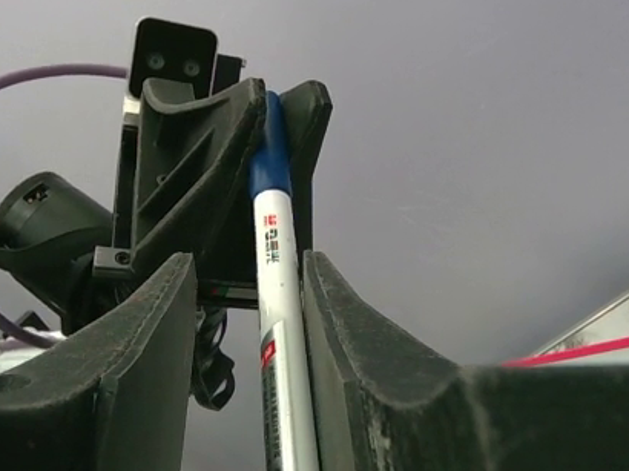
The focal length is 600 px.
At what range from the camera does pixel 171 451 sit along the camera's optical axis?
0.103m

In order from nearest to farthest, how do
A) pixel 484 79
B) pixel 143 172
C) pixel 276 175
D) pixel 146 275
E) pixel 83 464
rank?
pixel 83 464 → pixel 276 175 → pixel 146 275 → pixel 143 172 → pixel 484 79

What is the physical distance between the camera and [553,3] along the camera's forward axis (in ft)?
2.059

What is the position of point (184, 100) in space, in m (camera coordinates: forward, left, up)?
(0.243, 0.054, 0.056)

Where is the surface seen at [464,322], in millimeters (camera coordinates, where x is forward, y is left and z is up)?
(741, -177, -103)

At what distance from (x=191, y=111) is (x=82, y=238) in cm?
12.3

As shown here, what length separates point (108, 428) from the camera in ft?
0.208

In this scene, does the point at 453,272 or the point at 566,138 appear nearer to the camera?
the point at 566,138

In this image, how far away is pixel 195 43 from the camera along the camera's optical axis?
0.295 m

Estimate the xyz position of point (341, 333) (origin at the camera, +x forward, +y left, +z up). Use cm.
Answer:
(9.4, -0.4, -1.5)

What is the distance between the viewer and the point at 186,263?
130mm

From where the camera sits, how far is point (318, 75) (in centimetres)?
65.6

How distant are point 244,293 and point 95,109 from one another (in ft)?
1.759

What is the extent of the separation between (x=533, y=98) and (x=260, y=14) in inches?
12.22

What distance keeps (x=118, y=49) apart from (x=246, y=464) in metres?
0.554

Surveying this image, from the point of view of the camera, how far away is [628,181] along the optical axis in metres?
0.684

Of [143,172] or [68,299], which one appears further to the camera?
[68,299]

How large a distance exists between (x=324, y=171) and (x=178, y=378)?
23.11 inches

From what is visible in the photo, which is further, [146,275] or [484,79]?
[484,79]

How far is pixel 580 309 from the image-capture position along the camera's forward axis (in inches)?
28.78

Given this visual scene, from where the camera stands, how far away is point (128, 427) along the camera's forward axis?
72 millimetres

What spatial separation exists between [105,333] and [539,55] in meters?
0.650

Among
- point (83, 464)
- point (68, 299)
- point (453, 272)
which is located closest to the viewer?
point (83, 464)
